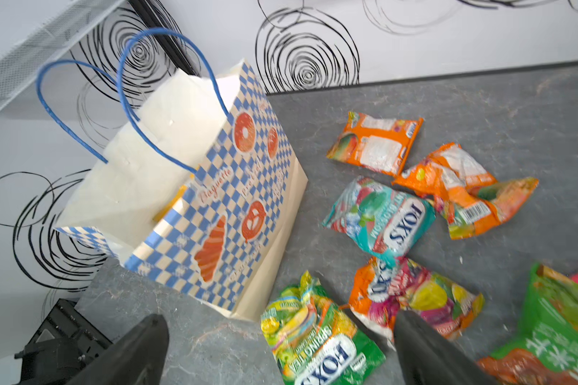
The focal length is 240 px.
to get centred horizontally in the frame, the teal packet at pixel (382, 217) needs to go left.
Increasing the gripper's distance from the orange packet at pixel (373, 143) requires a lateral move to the left.
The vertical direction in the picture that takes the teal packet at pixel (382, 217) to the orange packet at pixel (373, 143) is up.
